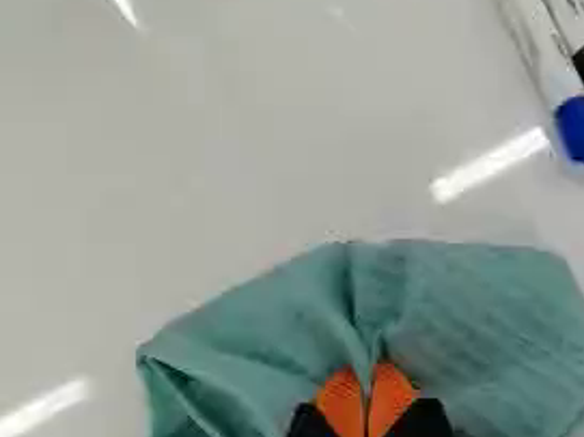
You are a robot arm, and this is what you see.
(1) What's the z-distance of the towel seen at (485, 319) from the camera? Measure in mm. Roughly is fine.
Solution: 172 millimeters
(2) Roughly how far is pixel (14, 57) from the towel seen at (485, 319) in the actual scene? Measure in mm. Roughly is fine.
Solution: 312 millimeters
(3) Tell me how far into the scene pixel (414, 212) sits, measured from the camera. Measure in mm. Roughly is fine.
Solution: 237 millimeters
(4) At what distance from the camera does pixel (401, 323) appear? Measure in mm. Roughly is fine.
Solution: 172 millimeters
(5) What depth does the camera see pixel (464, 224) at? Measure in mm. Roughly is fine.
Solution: 228 millimeters
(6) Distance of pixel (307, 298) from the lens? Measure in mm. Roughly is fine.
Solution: 188 millimeters
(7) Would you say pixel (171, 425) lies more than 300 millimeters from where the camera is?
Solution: no
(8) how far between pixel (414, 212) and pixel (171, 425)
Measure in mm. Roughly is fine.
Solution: 139 millimeters
